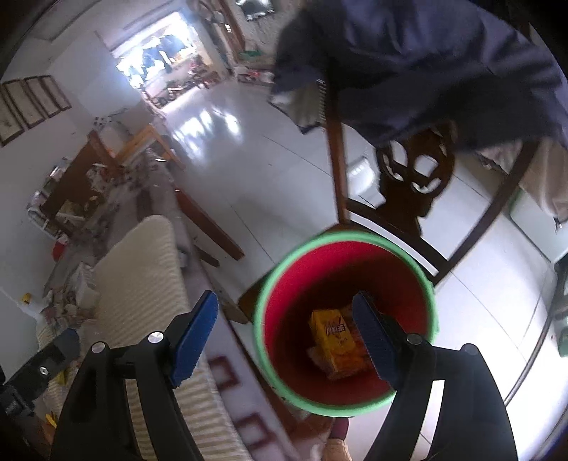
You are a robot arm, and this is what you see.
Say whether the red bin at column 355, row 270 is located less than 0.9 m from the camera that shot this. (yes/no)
Yes
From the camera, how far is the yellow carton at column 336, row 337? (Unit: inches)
Roughly 13.2 in.
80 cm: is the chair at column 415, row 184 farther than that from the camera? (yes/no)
No
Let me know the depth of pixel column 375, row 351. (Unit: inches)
Roughly 3.1 in.
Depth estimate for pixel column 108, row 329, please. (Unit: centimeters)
The camera is 25.9 cm from pixel column 108, row 329.
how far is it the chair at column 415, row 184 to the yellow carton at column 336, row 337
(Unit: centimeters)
Somewhere around 31.9 cm.
